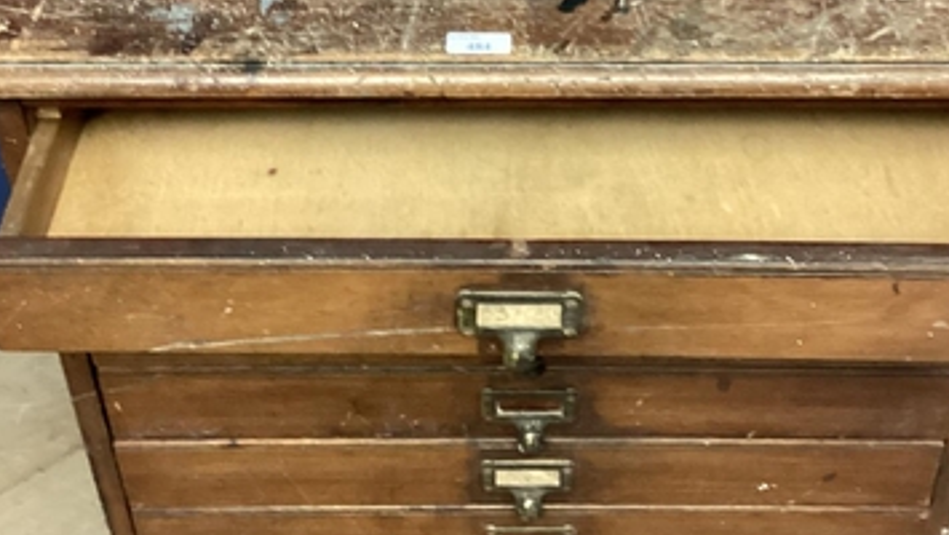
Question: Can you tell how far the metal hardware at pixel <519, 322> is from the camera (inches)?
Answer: 54.7 in

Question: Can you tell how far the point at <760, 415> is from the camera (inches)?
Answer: 59.9 in

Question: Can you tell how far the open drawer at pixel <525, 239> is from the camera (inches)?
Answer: 55.0 in

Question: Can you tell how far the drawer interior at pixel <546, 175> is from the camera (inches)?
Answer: 59.4 in

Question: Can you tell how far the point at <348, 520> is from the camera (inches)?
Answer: 63.2 in

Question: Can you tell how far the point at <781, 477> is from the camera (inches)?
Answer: 61.4 in

